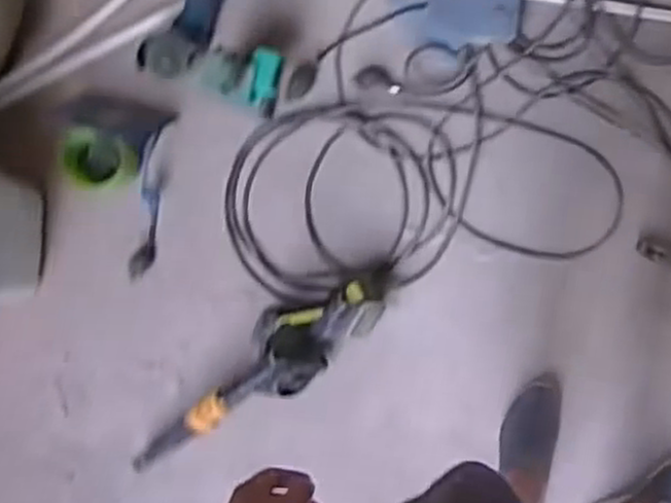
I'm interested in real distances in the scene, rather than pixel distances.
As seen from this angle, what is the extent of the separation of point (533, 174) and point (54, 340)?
3.240 feet

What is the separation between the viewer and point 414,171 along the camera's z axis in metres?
1.522

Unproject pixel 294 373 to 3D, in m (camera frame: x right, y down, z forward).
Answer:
(-0.065, 0.223, 1.495)

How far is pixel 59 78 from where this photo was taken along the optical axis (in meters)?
1.628

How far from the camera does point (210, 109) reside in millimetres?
1596

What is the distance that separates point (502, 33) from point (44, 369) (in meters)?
1.104

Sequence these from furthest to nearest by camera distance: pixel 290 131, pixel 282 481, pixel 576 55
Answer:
1. pixel 290 131
2. pixel 576 55
3. pixel 282 481

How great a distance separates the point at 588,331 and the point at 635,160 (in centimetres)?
33.2

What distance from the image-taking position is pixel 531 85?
1.468 m

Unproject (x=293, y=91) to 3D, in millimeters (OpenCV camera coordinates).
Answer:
(-72, -312, 1576)

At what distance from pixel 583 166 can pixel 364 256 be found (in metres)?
0.448

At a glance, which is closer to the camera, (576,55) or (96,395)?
(576,55)

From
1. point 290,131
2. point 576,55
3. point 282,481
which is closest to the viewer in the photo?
point 282,481

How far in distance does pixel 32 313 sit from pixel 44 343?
0.062 meters

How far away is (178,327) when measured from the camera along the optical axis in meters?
1.676

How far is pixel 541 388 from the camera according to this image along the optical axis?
143.9cm

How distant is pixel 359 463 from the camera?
150.9 cm

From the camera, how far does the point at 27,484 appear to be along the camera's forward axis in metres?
1.750

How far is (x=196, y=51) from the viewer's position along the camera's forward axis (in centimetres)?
158.4

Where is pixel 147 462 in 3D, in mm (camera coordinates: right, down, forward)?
(-349, 409, 1645)

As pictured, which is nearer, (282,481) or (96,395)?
(282,481)

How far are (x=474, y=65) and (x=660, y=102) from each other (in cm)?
35.9

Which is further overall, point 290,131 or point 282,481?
point 290,131
